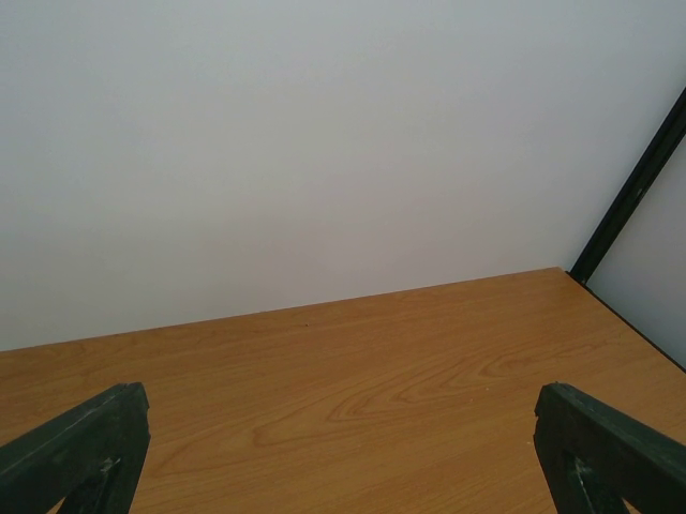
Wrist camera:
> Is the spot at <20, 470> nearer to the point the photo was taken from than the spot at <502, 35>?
yes
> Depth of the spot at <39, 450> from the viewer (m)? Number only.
0.063
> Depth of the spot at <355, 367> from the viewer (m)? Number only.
0.576
